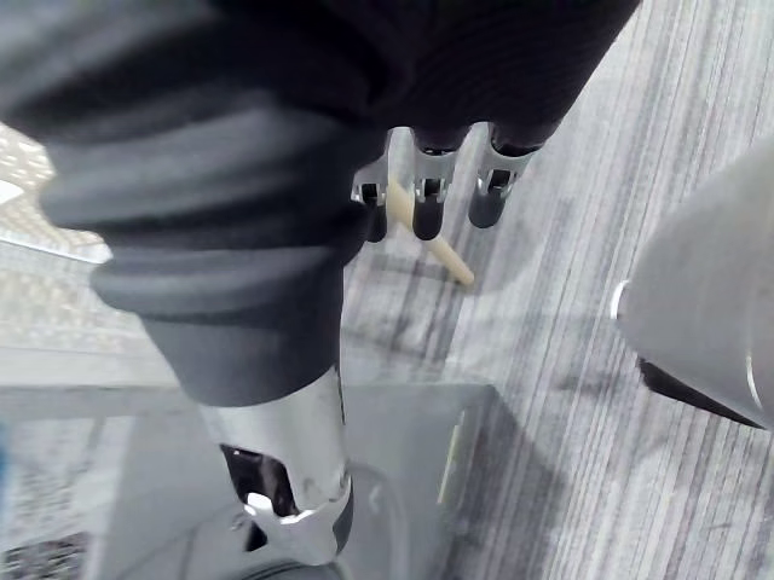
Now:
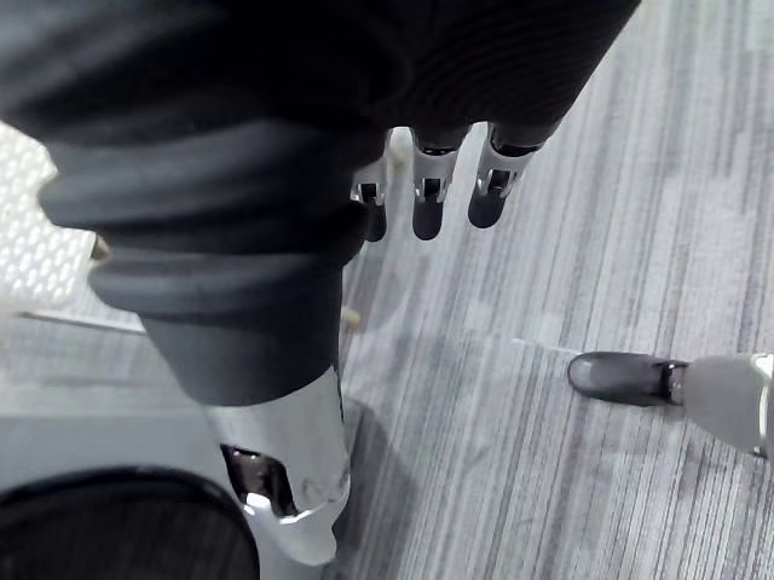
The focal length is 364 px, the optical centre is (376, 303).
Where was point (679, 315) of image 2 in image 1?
out of view
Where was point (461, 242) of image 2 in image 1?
[618, 183]
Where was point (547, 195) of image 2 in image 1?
[741, 125]
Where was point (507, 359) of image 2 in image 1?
hidden
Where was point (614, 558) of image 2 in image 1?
out of view
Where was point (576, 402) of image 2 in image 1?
out of view
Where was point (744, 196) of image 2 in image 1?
out of view
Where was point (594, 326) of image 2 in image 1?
out of view
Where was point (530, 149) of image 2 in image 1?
on the gripper
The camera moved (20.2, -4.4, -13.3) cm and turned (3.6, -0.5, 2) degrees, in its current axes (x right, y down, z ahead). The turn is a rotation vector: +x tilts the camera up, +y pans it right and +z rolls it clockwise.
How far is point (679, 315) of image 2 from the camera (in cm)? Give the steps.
Same point in image 1: out of view, so can't triangulate
Depth by eye ≈ 51.0 cm
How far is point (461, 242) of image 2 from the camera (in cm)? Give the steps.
Same point in image 1: (618, 183)
Lens distortion: small
Without the rotation = (618, 183) rotated by (-3.6, 0.5, -2) degrees = (614, 199)
Disparity in x = 614 − 461 = 153 px
Pixels from centre = 614 − 376 = 238 px
Depth = (focal length × move right − pixels from centre × move ahead) ÷ disparity = (364 × 20.2 − 238 × (-13.3)) ÷ 153 = (7352.8 − (-3165.4)) ÷ 153 = 10518.2 ÷ 153 = 68.7 cm
